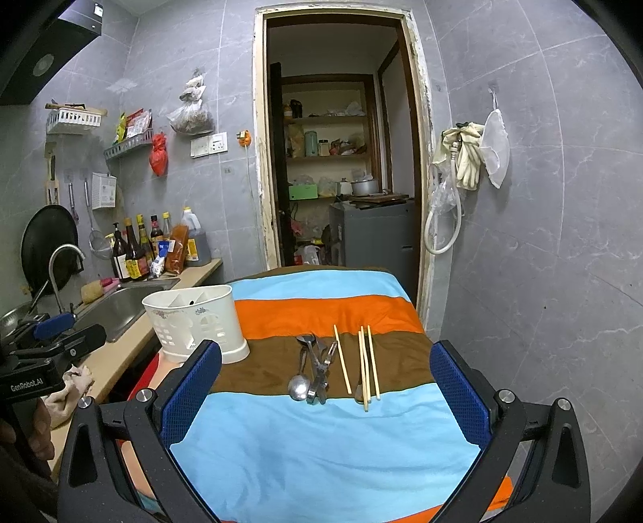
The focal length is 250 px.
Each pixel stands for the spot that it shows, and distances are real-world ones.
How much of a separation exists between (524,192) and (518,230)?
0.406 ft

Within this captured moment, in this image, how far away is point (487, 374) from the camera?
76.7 centimetres

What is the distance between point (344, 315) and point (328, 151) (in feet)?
6.542

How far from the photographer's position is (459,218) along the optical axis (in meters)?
0.889

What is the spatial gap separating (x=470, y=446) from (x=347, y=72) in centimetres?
256.7

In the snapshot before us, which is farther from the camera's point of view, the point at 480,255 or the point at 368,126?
the point at 368,126

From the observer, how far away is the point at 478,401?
6.1 centimetres

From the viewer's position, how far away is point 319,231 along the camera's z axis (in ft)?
7.327

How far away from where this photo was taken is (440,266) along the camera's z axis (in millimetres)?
1090

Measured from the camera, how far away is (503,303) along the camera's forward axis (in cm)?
69.9

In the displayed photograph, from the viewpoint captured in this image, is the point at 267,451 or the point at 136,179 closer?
the point at 267,451

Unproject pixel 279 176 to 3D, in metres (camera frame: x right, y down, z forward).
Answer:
(-0.324, -0.710, 1.733)

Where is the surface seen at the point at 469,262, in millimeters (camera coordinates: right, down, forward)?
(620, -37, 920)

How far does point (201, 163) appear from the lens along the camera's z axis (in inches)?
35.13

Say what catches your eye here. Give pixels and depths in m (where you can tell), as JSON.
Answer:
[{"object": "tiled wall", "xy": [542, 241]}, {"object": "striped cloth", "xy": [321, 447], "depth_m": 0.232}, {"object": "doorway", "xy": [342, 169], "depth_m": 2.216}]

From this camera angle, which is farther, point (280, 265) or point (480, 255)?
point (280, 265)

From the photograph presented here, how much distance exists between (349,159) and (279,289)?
1.934 m

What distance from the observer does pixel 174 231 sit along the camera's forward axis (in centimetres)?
90.6
